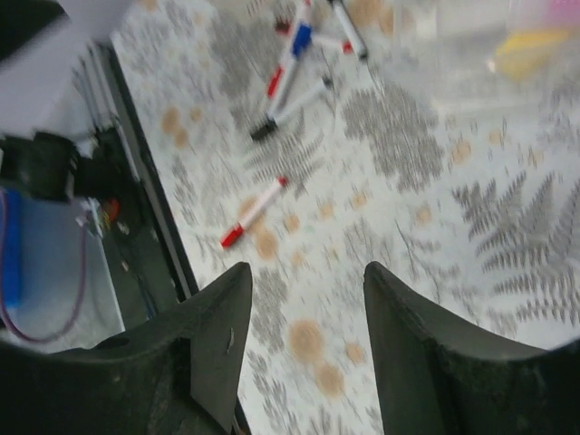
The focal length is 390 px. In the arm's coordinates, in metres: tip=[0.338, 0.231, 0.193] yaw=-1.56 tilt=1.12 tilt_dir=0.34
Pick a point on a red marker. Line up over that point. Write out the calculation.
Red marker: pixel (264, 201)
Where the gripper would land: (448, 274)
Gap right in the image ≈ -0.183 m
Gap up in the image ≈ 0.079 m
Image right, in the arm's axes = (cos(yaw), sin(yaw)) = (cos(-1.56), sin(-1.56)) = (0.011, -1.000)
Image up, in the arm's axes = (-sin(yaw), cos(yaw)) = (1.000, 0.011)
Move = gap right * image right + gap up * image up = -0.183 * (0.011, -1.000) + 0.079 * (1.000, 0.011) = (0.077, 0.184) m
Target = tip + move = (0.338, 0.231) + (0.077, 0.184) = (0.415, 0.415) m
Length of the move = sqrt(0.077^2 + 0.184^2) = 0.199 m
Lined up to begin with (within 0.02 m)? 0.199 >= 0.02, so no
